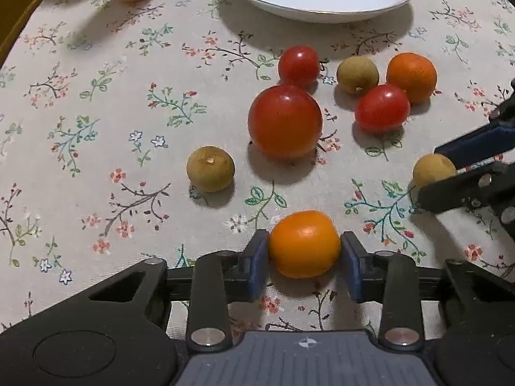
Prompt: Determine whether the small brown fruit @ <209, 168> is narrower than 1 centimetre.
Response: no

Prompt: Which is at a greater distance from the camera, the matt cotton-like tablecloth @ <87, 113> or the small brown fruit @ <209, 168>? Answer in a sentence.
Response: Out of the matt cotton-like tablecloth @ <87, 113> and the small brown fruit @ <209, 168>, the one further from the camera is the matt cotton-like tablecloth.

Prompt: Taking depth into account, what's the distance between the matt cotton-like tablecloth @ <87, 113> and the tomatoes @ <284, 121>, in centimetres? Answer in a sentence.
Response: Measured point to point, the matt cotton-like tablecloth @ <87, 113> and the tomatoes @ <284, 121> are 15.6 centimetres apart.

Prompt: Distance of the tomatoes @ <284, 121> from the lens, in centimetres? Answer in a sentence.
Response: The camera sees the tomatoes @ <284, 121> at a depth of 17.0 centimetres.

